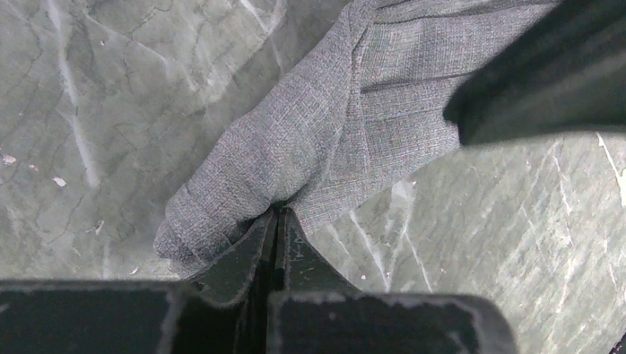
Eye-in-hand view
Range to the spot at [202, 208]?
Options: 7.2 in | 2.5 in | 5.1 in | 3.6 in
5.1 in
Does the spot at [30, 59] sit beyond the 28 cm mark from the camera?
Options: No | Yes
No
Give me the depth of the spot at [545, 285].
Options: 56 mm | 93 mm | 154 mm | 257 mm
257 mm
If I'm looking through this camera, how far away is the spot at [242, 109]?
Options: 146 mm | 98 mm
146 mm
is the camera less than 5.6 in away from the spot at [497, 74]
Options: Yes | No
Yes
